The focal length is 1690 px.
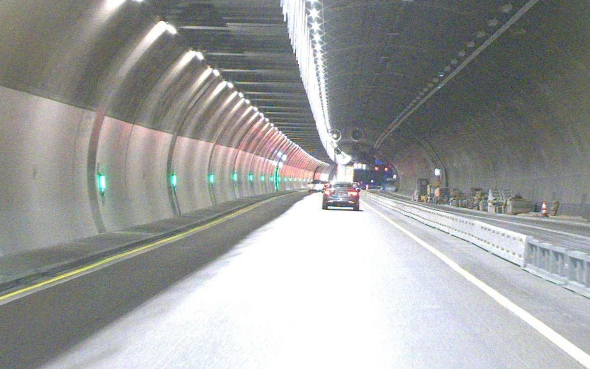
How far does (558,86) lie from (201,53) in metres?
24.0

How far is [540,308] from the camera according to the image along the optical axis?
19.3 metres

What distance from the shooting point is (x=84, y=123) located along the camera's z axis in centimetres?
3829

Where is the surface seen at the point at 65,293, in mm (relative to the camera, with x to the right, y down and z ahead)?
(-2936, 1386, 21747)

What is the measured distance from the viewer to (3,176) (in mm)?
30077

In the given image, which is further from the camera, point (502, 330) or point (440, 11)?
point (440, 11)

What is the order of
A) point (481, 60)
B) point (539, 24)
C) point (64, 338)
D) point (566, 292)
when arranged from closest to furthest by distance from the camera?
point (64, 338)
point (566, 292)
point (539, 24)
point (481, 60)

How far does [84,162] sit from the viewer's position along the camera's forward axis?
38.9 metres

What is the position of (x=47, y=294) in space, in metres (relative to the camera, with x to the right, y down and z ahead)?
(-3.11, 1.36, 21.27)

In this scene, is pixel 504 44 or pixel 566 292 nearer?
pixel 566 292

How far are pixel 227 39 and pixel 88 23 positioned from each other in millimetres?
14654

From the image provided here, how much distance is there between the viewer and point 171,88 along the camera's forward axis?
51.1 metres

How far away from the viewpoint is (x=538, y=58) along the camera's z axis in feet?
221

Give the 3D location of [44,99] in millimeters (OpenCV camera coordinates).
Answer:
(-4820, -1613, 32694)

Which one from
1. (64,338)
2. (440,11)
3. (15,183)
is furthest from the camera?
(440,11)

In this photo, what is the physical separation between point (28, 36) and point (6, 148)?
2.19m

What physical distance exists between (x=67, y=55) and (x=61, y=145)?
9.90ft

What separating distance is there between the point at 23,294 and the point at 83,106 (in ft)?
54.5

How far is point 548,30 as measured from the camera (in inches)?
2351

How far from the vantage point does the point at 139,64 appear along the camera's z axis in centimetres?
4188

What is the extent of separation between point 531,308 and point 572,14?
35.3 m

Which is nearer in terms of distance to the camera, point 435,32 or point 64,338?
point 64,338

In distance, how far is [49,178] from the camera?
113 feet
